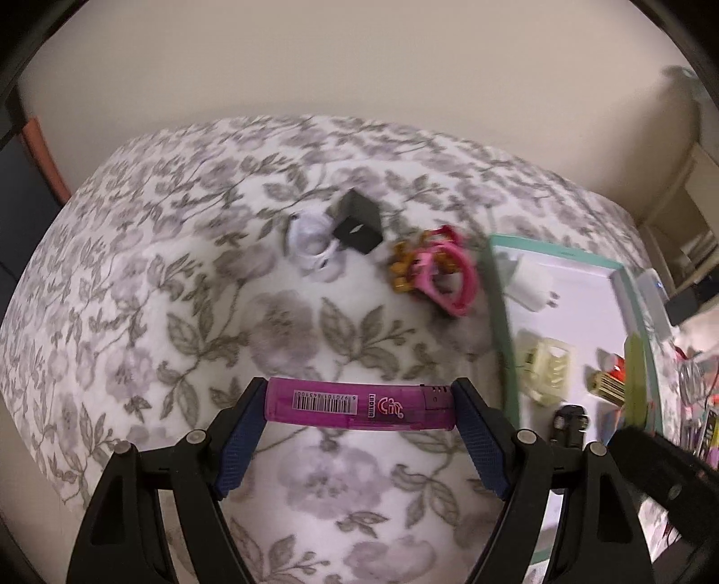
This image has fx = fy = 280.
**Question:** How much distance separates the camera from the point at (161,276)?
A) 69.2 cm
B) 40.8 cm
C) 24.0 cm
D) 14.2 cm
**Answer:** C

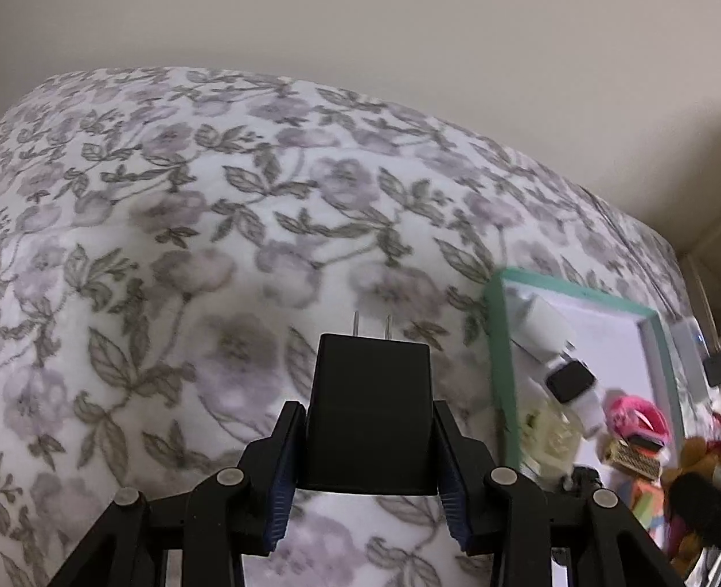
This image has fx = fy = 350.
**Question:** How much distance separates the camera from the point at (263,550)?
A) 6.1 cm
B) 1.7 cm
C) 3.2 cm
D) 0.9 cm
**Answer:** A

